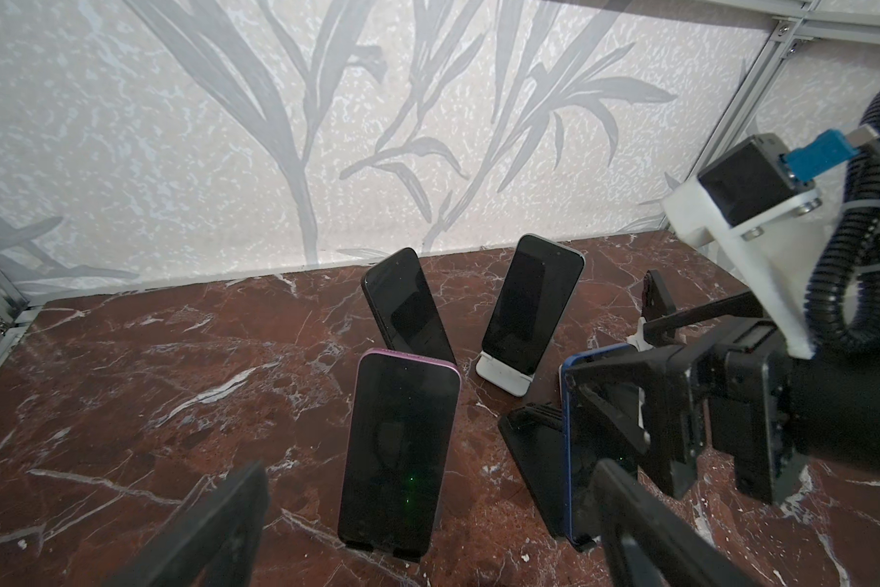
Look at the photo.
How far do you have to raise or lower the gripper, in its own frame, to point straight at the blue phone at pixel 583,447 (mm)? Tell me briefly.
Go 130 mm down.
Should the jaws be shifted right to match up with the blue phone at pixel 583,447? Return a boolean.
True
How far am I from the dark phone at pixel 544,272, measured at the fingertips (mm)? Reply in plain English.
Distance from the fingertips to the dark phone at pixel 544,272: 293 mm.
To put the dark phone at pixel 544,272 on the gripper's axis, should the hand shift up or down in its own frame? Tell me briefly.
Move the gripper down.
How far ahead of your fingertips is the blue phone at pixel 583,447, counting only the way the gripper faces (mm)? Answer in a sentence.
Moving straight along its axis, the tool tip reaches the level of the blue phone at pixel 583,447 after 116 mm.
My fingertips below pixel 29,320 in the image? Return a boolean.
True.
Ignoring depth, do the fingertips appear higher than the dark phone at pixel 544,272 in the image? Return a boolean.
False.
